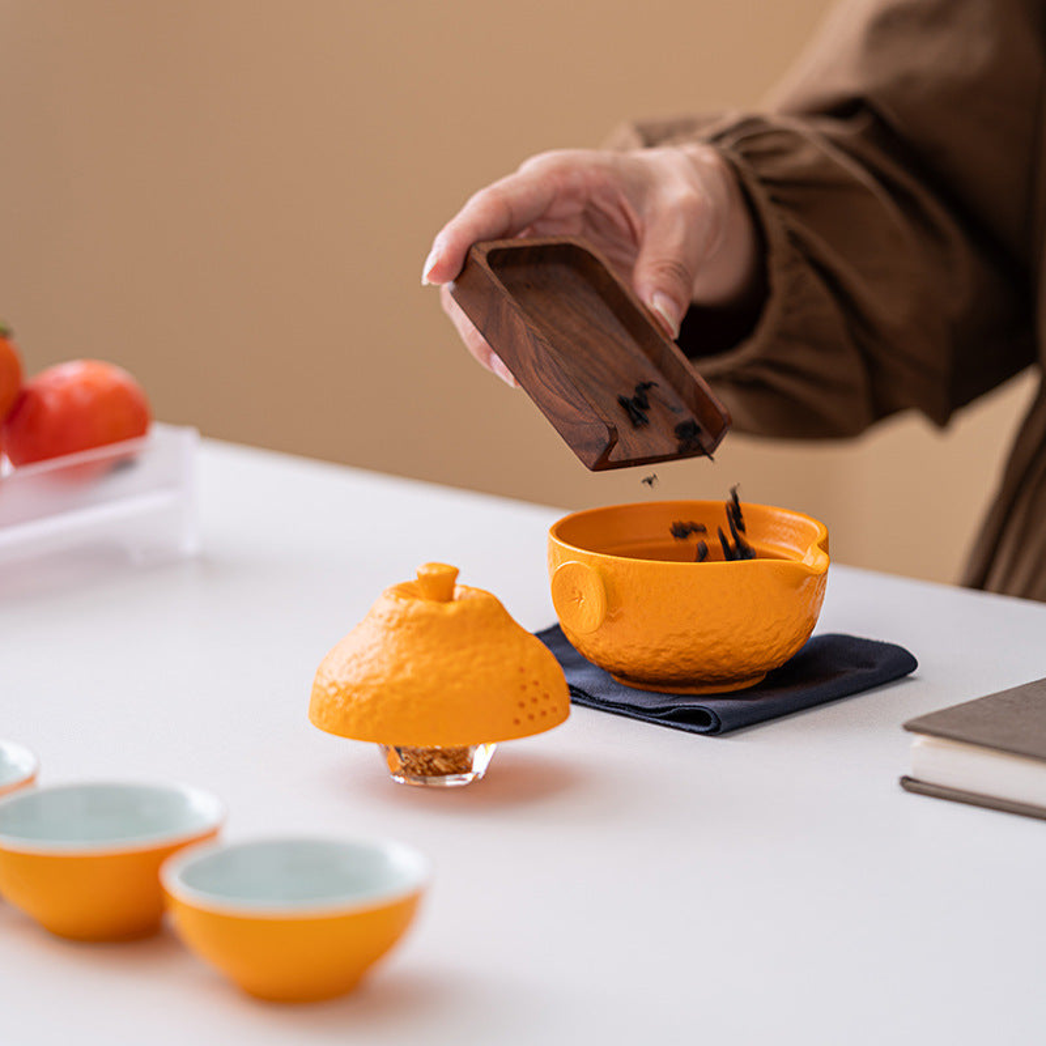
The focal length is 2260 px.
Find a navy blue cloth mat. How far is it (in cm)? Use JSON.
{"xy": [744, 706], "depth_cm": 80.3}
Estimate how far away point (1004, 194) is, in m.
1.276
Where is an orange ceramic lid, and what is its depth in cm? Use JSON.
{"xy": [437, 671], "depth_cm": 72.2}
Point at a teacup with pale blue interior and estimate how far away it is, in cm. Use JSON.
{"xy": [294, 909], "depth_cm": 58.9}
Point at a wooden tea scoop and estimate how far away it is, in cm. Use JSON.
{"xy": [589, 352], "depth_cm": 88.9}
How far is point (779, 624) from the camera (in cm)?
79.7
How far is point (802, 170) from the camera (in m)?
1.207
